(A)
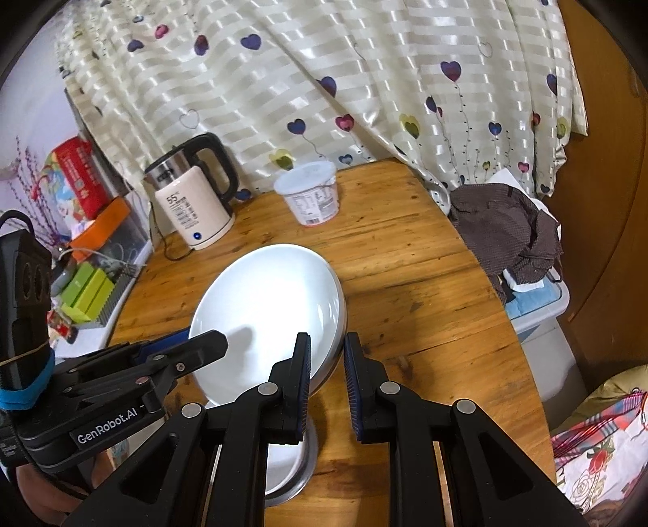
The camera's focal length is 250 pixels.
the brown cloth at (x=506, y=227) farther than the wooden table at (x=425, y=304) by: 22.4cm.
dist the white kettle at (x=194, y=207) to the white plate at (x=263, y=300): 42.7cm.
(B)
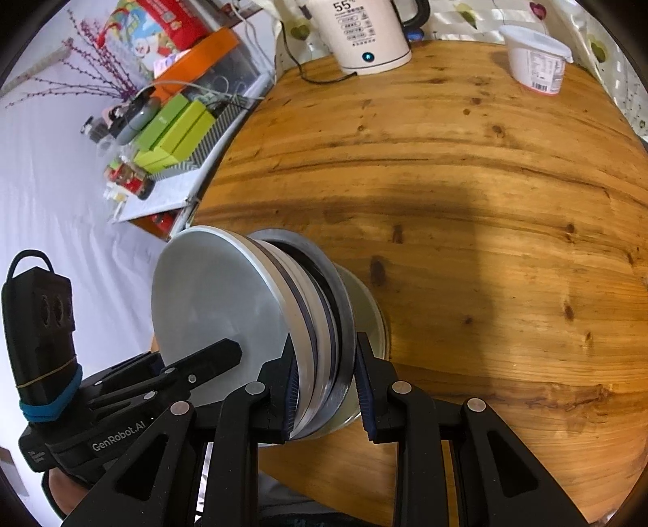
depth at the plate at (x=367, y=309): 16.9cm.
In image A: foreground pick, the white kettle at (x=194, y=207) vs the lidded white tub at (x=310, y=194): The lidded white tub.
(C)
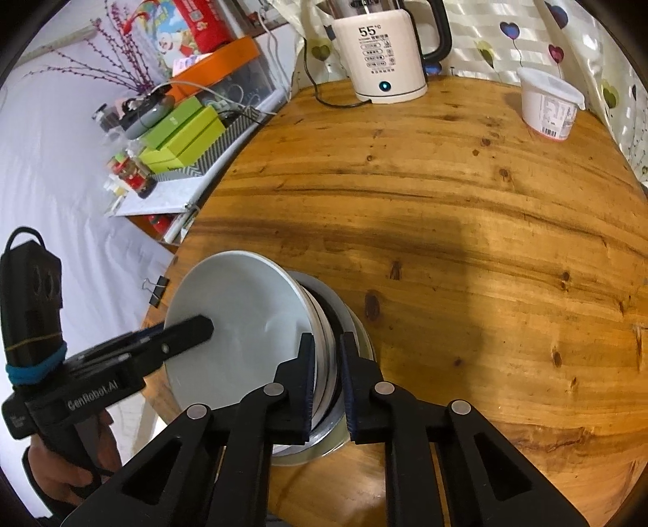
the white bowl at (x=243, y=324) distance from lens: 16.0cm.
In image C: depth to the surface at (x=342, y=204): 27.4cm.
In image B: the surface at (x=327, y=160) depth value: 28.3cm.
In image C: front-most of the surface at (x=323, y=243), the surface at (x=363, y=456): The surface at (x=363, y=456).
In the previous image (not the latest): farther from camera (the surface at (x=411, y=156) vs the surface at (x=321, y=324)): The surface at (x=411, y=156).
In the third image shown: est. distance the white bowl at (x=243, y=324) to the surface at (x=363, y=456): 13.7cm.
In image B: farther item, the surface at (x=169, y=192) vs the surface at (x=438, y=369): The surface at (x=169, y=192).
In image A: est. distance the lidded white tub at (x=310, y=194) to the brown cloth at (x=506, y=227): 50.2cm.
